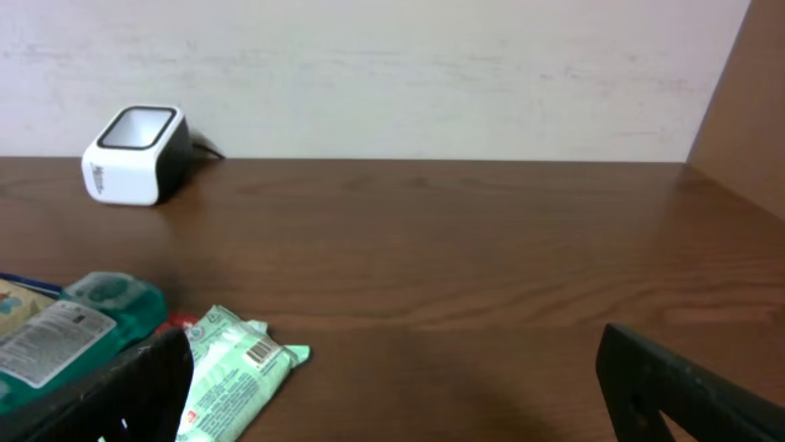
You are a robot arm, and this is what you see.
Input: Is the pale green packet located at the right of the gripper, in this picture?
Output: No.
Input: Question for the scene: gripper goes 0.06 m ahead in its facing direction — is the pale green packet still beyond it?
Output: Yes.
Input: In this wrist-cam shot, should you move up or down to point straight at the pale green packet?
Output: It has to go down to point at the pale green packet.
